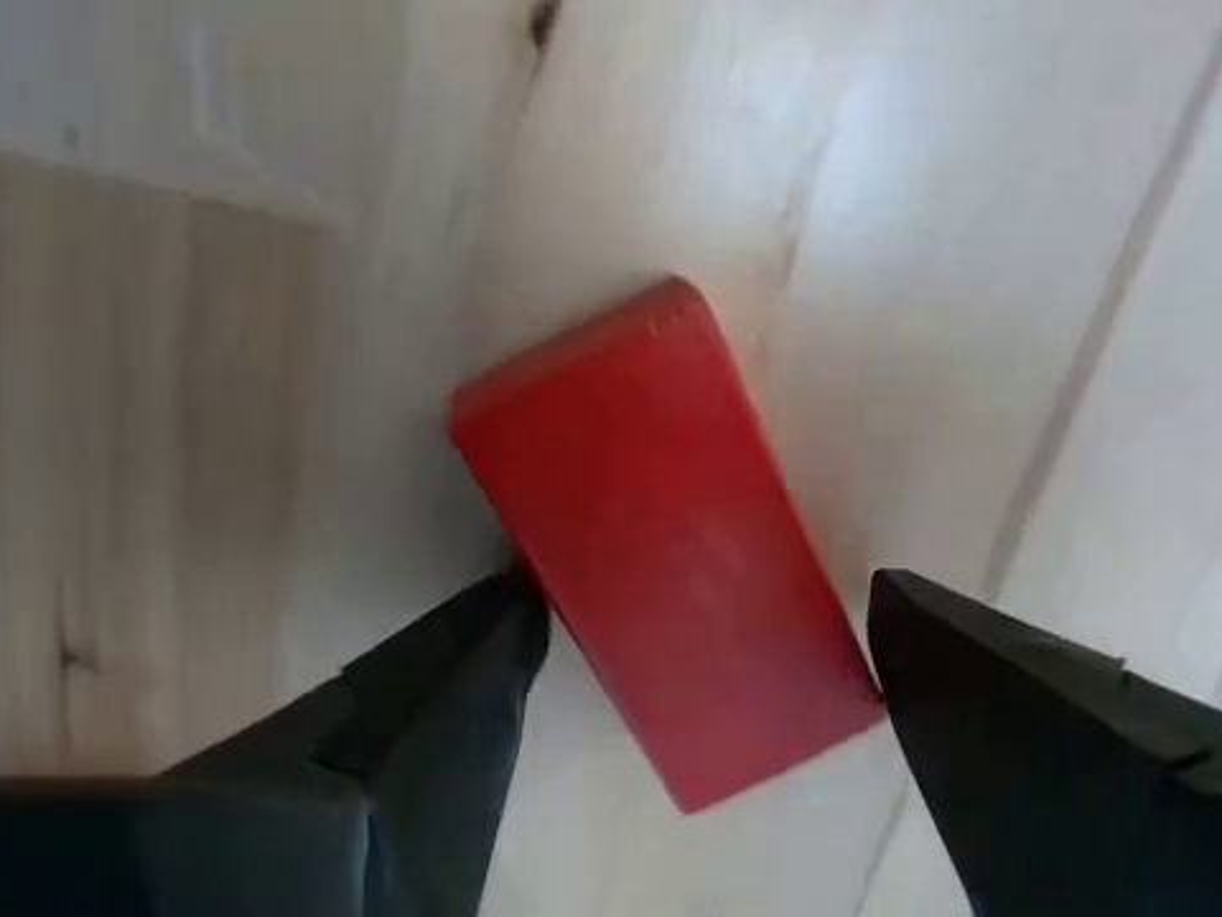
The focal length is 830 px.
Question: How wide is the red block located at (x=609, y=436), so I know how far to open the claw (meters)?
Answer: 0.029m

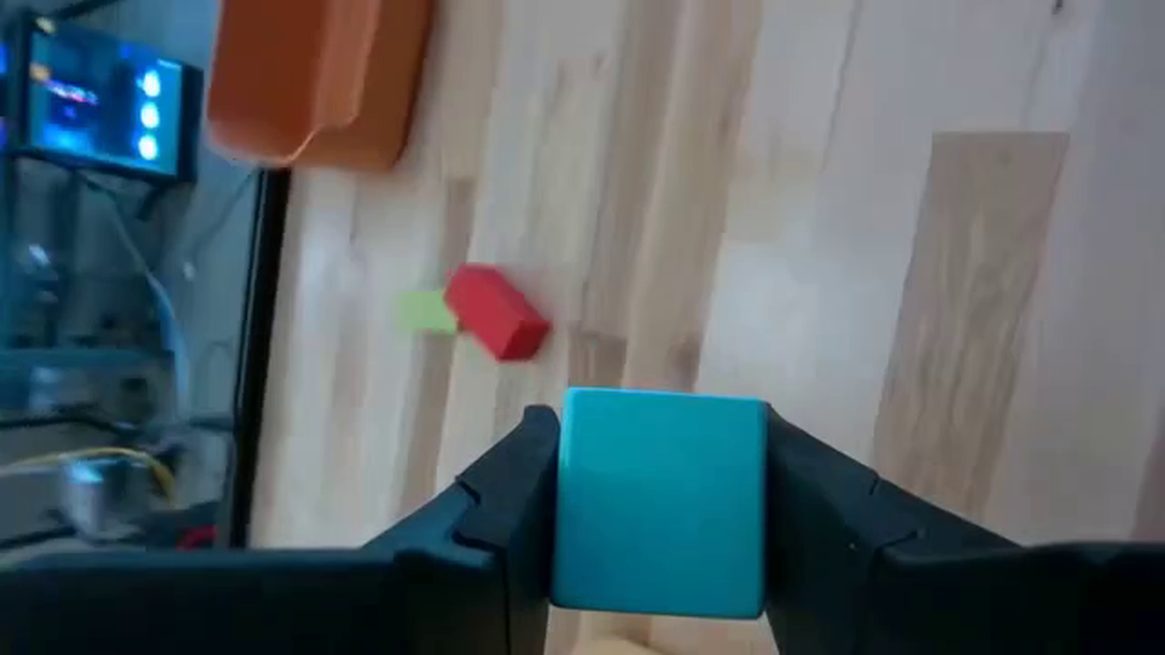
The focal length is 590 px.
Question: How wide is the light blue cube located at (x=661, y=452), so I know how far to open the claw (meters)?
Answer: 0.029m

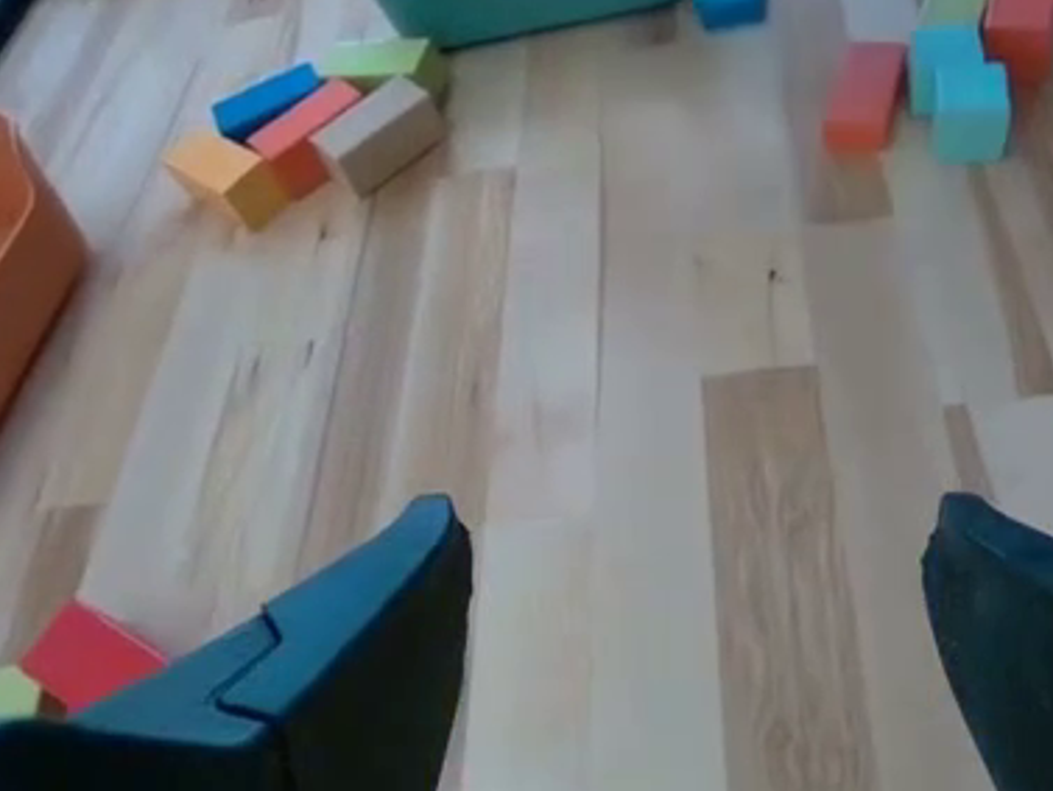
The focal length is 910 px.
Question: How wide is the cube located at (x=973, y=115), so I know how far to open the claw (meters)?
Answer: 0.031m

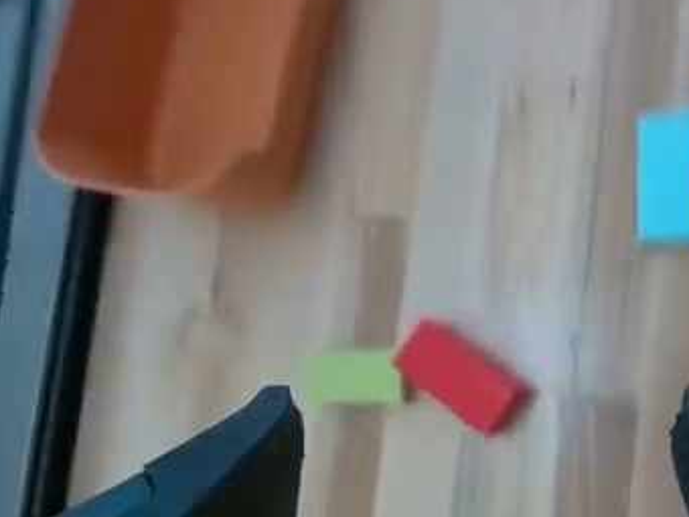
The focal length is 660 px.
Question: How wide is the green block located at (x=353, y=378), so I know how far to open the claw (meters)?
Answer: 0.030m

